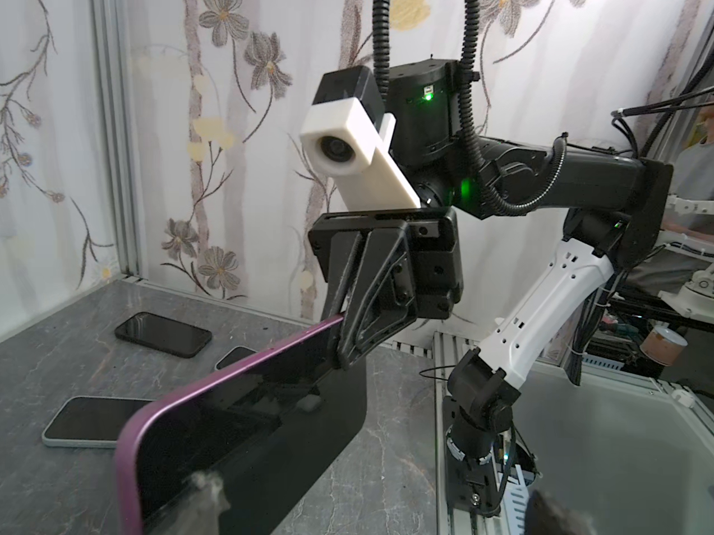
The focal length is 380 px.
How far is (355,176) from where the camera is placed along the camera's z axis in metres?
0.227

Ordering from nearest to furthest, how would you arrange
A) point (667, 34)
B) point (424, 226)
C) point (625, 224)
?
point (424, 226) < point (625, 224) < point (667, 34)

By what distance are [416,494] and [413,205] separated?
1.311 ft

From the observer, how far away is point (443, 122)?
283mm

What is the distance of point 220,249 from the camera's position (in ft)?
2.871

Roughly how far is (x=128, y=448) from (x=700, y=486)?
2.698 ft

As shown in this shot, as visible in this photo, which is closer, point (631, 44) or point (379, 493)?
point (379, 493)

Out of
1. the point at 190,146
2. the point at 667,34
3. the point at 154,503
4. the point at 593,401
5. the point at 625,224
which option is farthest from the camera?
the point at 190,146

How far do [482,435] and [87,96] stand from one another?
0.900m

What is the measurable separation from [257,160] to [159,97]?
8.68 inches

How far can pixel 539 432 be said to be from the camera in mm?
622

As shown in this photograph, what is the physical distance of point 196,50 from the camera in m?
0.744

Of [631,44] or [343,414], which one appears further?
[631,44]

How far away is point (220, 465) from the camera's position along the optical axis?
0.418 ft

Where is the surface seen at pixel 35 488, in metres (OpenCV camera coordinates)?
(-0.356, 0.230, 0.420)

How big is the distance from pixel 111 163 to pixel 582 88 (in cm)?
93.1

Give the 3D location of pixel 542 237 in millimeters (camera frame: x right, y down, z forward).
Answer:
(375, -56, 748)

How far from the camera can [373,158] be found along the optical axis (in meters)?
0.211

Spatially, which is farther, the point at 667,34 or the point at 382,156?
the point at 667,34

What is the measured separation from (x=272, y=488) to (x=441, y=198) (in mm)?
225

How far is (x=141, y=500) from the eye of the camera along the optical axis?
0.333 feet

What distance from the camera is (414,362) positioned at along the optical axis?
74.0 cm

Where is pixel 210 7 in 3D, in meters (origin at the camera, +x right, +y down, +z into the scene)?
(-0.266, -0.441, 0.716)
